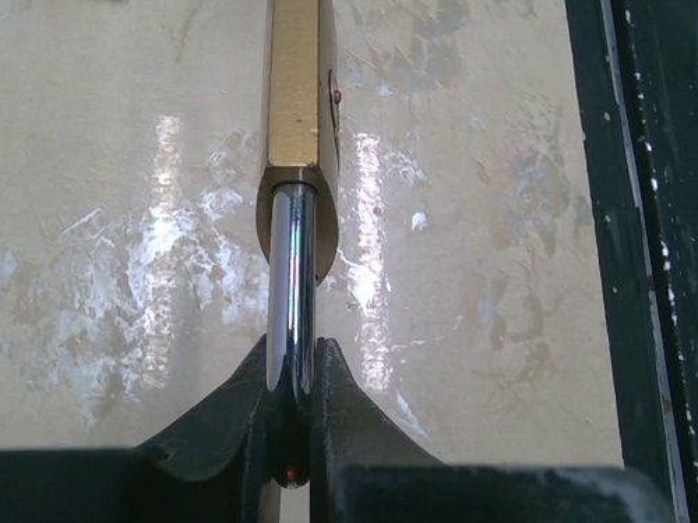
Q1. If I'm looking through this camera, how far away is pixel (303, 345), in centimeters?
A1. 9.7 cm

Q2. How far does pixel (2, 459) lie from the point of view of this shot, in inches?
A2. 1.3 in

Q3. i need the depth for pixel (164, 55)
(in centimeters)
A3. 28.1 cm

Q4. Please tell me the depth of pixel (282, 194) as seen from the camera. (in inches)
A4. 3.8 in

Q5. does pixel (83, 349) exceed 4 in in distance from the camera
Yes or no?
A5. yes

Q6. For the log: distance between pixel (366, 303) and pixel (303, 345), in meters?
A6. 0.183 m

